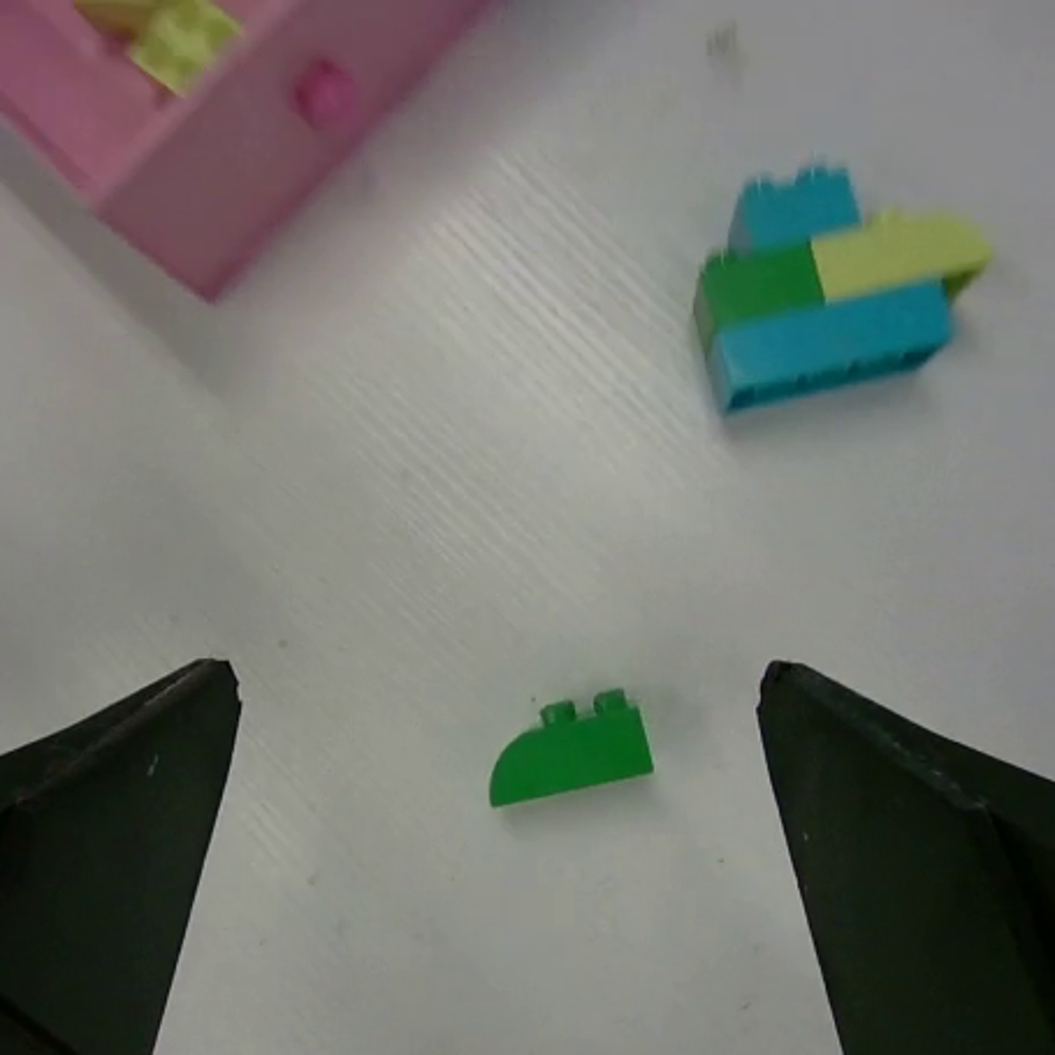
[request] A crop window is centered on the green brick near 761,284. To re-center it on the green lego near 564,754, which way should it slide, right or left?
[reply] left
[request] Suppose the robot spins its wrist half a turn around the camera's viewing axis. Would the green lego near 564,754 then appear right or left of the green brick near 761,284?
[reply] right
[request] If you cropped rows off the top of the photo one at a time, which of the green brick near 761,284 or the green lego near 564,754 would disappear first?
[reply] the green brick
